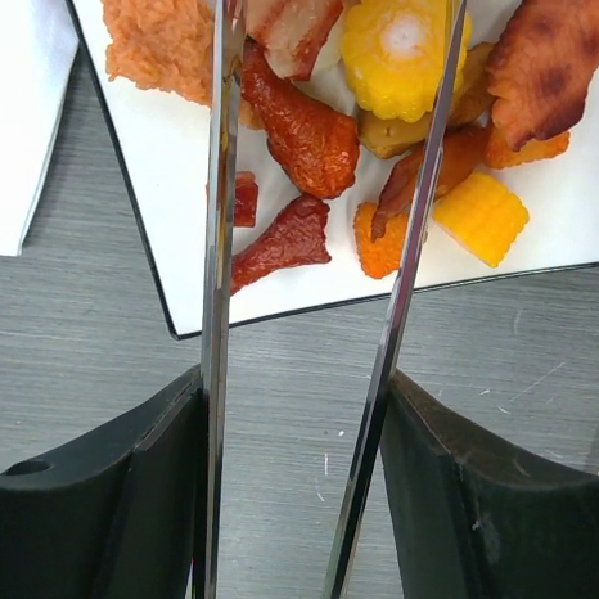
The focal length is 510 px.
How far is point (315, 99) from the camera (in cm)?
20.0
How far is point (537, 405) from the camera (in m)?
0.294
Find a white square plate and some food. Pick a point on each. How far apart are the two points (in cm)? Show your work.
White square plate: at (160, 131), depth ≈ 21.7 cm
Food: at (554, 44), depth ≈ 18.1 cm
Offset across the image ≈ 15.4 cm
Depth offset = 21.7 - 18.1 = 3.6 cm
Straight-line distance = sqrt(offset across the image^2 + depth offset^2) = sqrt(15.4^2 + 3.6^2) = 15.8 cm
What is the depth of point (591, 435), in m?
0.303
